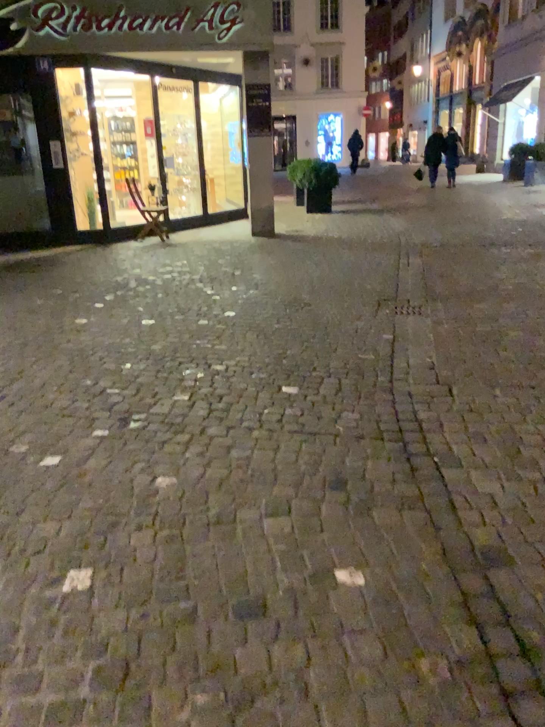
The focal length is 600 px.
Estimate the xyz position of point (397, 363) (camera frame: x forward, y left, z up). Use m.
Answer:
(3.80, -0.80, -0.05)

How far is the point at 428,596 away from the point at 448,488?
663mm

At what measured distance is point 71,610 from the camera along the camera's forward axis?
1.78 meters

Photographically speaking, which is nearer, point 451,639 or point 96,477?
point 451,639

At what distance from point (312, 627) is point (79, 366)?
8.35 ft

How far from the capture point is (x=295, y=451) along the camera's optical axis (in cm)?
273

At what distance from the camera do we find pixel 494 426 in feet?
9.59

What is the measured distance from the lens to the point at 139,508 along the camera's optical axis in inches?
90.0

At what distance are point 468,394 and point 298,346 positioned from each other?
127 centimetres

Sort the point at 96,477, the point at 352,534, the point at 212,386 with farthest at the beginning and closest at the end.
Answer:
the point at 212,386, the point at 96,477, the point at 352,534

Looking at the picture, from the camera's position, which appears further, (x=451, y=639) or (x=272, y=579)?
(x=272, y=579)

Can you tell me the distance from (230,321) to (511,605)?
328 centimetres

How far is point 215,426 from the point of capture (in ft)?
9.78

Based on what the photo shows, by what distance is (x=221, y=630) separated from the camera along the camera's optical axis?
5.61 ft

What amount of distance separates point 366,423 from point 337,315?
196 cm

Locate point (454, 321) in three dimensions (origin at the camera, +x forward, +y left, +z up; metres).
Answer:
(4.54, -1.38, 0.26)

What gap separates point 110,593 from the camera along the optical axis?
1845mm

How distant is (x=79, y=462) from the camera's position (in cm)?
261

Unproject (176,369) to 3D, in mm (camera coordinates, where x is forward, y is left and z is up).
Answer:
(3744, 595, -85)

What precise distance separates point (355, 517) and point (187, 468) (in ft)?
2.48

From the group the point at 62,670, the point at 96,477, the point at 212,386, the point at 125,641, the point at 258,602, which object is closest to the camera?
the point at 62,670

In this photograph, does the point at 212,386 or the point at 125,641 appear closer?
the point at 125,641

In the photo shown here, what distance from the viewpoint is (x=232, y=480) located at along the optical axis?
2.49 metres
